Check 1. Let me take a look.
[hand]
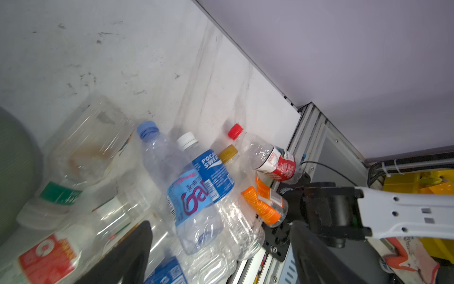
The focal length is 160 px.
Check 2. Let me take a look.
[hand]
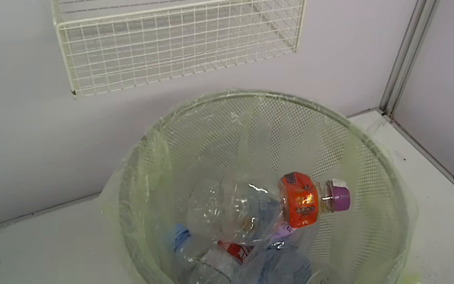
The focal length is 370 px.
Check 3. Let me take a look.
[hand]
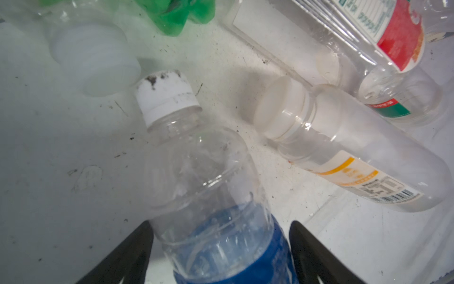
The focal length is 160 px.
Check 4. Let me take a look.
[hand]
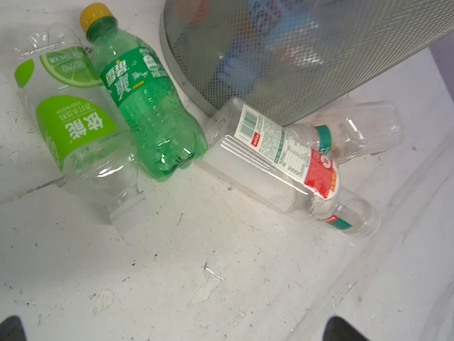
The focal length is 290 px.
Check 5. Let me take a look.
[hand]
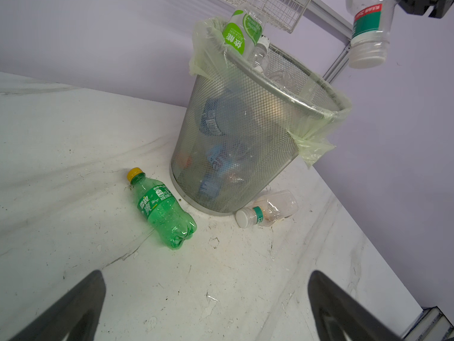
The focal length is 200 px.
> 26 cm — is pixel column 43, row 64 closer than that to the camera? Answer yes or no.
No
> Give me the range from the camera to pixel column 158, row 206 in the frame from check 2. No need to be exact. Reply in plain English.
It's roughly 39 cm from the lens.
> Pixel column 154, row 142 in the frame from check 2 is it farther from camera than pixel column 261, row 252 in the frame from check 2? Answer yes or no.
No
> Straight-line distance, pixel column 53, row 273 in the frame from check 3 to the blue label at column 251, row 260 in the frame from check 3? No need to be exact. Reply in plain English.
Roughly 12 cm in a straight line.
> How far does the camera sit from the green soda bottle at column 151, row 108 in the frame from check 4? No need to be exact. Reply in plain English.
It's roughly 23 cm from the lens.
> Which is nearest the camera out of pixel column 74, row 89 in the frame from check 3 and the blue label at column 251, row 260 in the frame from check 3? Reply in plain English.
Pretty sure it's the blue label at column 251, row 260 in the frame from check 3.
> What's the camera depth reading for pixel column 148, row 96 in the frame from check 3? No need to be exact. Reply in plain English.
I'd estimate 8 cm.
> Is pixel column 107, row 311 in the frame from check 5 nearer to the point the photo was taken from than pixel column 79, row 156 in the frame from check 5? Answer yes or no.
Yes
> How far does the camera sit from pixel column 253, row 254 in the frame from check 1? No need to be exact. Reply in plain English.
That's 25 cm.
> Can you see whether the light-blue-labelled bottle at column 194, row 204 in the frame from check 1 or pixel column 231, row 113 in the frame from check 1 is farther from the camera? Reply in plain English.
The farther one is pixel column 231, row 113 in the frame from check 1.
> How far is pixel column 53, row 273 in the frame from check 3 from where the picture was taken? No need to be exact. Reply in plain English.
Depth: 10 cm.
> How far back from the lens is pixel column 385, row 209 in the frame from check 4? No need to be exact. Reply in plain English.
Around 45 cm.
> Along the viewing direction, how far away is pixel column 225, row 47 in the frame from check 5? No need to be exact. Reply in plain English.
It's 25 cm away.
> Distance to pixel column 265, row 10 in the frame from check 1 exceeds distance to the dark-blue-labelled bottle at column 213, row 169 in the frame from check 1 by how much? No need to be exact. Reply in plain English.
I'd say 15 cm.
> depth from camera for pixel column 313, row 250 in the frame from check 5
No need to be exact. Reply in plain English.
I'd say 53 cm.
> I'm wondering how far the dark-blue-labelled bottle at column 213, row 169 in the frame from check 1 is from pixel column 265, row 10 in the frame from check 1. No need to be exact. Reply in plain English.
I get 40 cm.
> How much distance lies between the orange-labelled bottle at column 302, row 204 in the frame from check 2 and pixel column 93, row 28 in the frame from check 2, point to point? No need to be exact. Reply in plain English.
Straight line: 35 cm.
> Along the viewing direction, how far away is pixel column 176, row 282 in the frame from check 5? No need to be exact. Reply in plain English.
Roughly 32 cm from the viewpoint.
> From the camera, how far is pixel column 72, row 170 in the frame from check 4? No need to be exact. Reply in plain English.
Maybe 20 cm.
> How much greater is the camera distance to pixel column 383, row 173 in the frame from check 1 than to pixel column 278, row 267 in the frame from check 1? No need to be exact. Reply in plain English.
Pixel column 383, row 173 in the frame from check 1 sits 18 cm further back.
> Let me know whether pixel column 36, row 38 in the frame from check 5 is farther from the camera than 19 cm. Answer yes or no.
Yes
